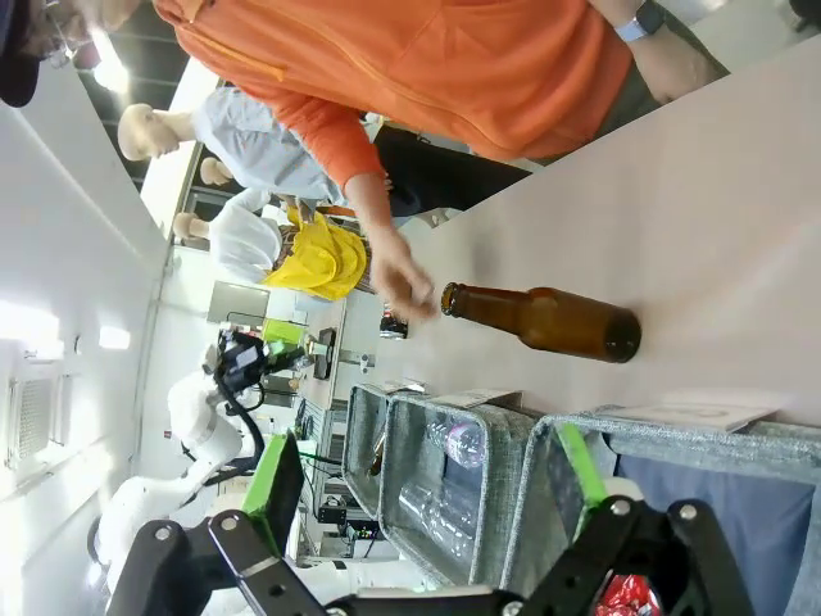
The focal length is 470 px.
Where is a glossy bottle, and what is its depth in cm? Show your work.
Location: (553, 321)
Edges: (535, 349), (546, 287)
Size in pixels = sqrt((546 - 535)^2 + (349 - 287)^2) = 63 px
Physical size ≈ 5.2 cm
Distance = focal length * physical size / size in pixels = 470 * 5.2 / 63 = 38.8 cm
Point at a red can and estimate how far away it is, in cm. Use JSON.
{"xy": [629, 597], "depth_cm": 29.4}
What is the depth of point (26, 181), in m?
1.73
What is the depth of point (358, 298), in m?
2.44
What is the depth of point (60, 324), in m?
2.46
